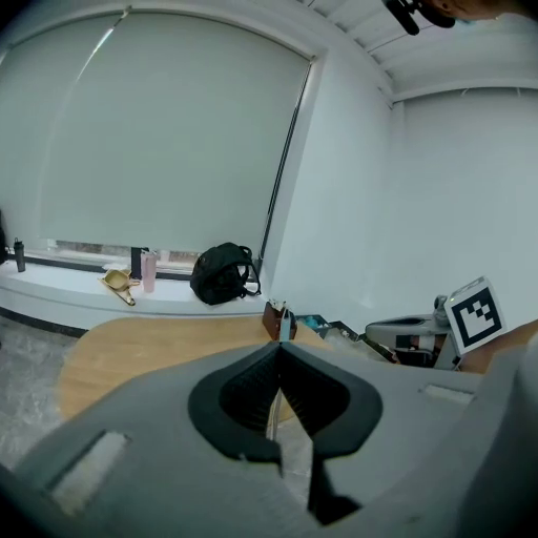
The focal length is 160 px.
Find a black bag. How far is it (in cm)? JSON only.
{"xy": [216, 281], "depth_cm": 86.9}
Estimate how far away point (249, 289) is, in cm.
119.8
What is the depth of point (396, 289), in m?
1.243
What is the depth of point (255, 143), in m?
0.949
